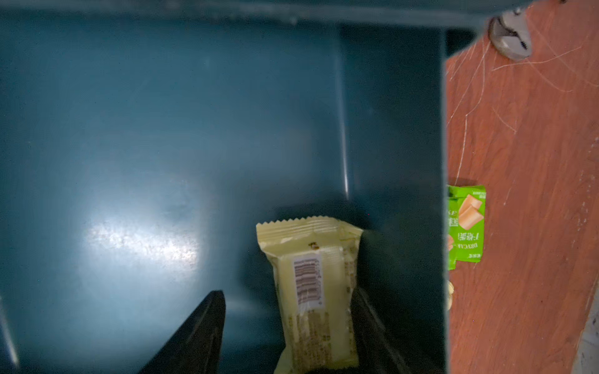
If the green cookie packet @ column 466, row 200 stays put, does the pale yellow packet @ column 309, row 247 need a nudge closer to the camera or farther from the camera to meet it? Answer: farther
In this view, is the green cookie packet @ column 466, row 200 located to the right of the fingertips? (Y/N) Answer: Y
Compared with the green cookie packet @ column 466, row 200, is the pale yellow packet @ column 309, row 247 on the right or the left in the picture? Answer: left
